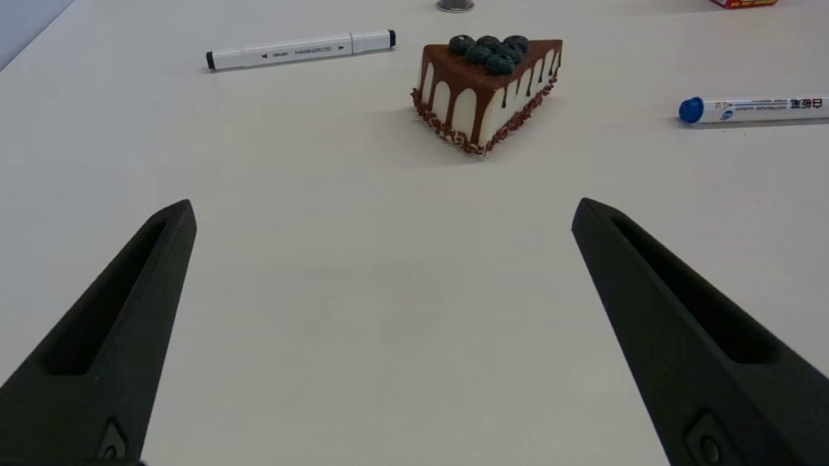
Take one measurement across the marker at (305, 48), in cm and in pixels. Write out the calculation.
Actual size ≈ 15.1 cm
Opposite edges: (207, 60), (395, 38)
Size in the image = √((395 - 207)² + (60 - 38)²) = 189 px
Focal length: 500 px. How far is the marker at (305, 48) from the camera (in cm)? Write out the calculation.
Distance = focal length · actual size / size in the image = 500 · 15.1 / 189 = 39.9 cm
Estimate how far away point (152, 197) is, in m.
0.285
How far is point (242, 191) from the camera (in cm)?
28.4
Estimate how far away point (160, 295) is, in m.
0.098
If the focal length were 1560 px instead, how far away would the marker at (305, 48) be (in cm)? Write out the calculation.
Distance = focal length · actual size / size in the image = 1560 · 15.1 / 189 = 124.6 cm
